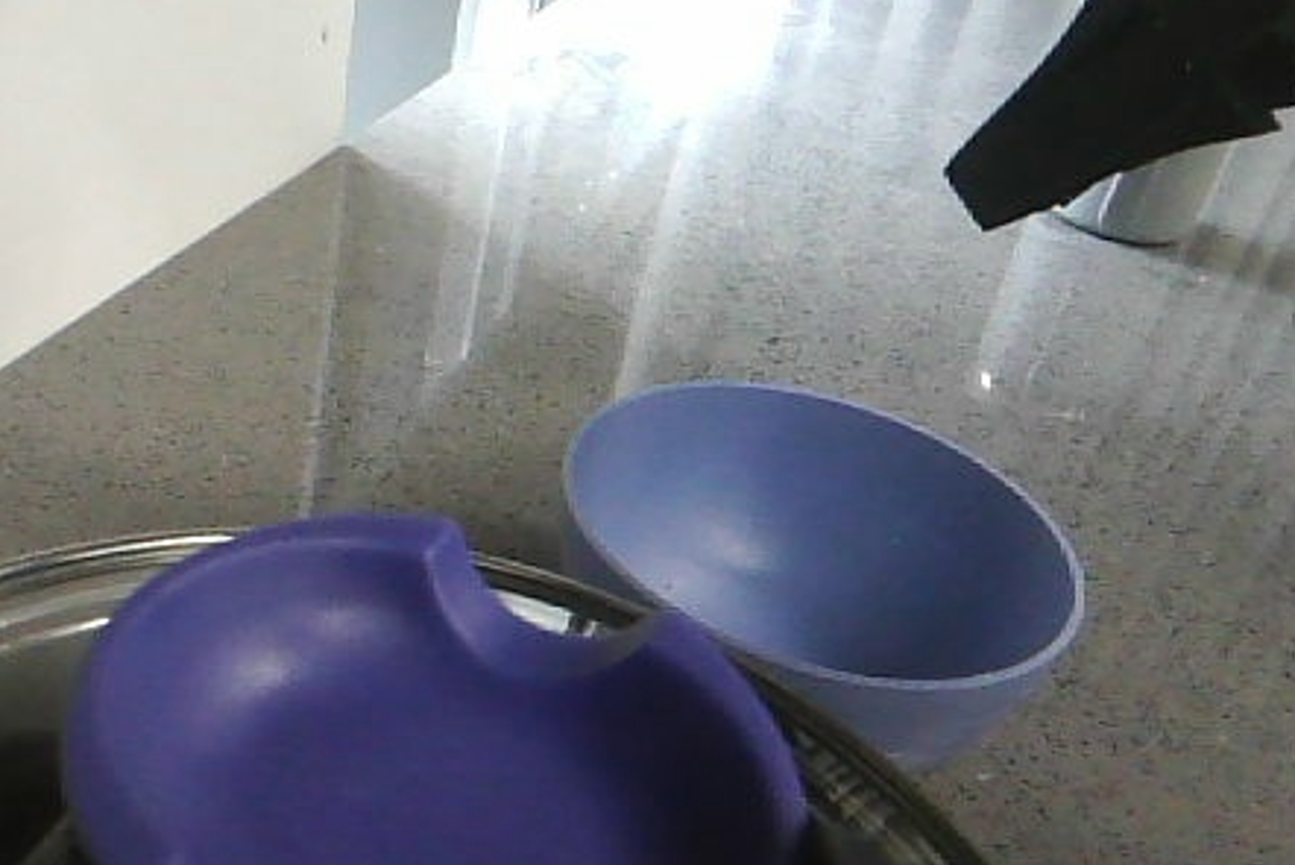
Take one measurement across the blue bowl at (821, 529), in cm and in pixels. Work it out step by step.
Actual size ≈ 15.0 cm
Edge pixels: (599, 414), (1046, 672)
Apparent size = √((1046 - 599)² + (672 - 414)²) = 516 px
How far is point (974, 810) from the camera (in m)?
0.422
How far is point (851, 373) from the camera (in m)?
0.641
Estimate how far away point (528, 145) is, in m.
0.799
